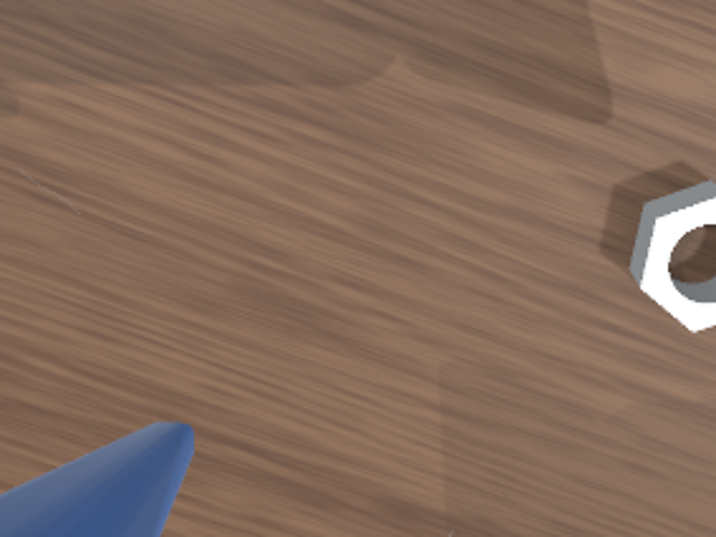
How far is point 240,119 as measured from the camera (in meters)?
0.214

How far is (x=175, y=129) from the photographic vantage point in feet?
0.708

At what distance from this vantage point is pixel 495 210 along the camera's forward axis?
0.704 ft

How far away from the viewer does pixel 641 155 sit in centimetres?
20.8
